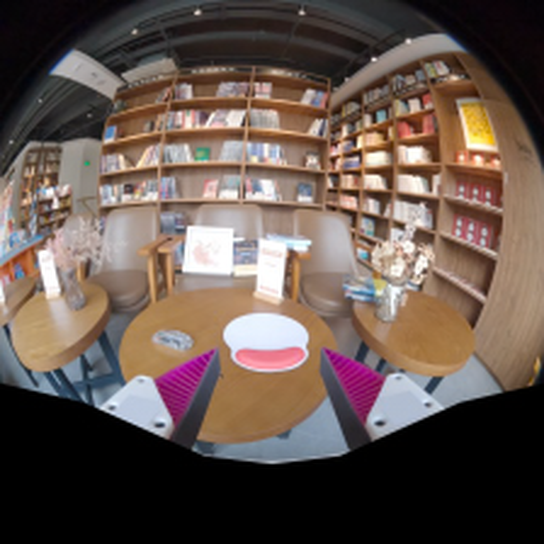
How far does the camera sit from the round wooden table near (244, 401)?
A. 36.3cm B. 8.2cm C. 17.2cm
A
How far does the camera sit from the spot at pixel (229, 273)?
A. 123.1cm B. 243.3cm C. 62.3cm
A
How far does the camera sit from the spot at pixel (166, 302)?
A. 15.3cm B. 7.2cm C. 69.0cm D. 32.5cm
C
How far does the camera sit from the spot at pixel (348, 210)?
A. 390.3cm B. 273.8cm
A
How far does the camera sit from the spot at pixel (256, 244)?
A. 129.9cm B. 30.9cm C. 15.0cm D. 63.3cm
A
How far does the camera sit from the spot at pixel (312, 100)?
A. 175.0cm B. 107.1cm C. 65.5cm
A
